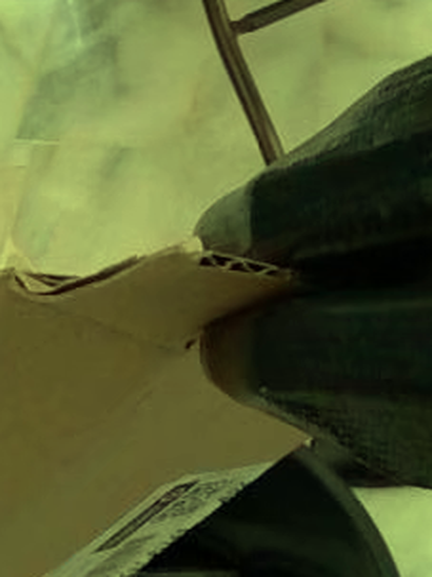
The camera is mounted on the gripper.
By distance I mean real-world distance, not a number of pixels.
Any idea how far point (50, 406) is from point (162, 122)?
That's roughly 34.2 in.
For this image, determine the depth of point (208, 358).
Around 3.4 in.
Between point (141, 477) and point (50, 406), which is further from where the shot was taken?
Point (141, 477) is more distant.
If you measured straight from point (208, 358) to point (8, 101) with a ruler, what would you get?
37.6 in
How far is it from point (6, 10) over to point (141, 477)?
Around 41.1 in.
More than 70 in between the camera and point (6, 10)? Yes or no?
no
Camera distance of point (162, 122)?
The depth is 37.0 in.
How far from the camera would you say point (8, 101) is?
Somewhere near 38.4 in.
